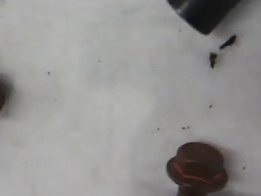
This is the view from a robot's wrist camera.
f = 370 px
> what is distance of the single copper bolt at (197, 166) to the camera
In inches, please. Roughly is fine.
5 inches
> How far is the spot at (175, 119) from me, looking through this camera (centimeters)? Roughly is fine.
13 centimeters
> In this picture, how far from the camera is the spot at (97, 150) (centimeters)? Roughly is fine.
15 centimeters
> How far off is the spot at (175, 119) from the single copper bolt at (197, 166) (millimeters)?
20 millimeters
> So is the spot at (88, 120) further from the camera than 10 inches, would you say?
no
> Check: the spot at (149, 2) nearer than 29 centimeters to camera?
yes
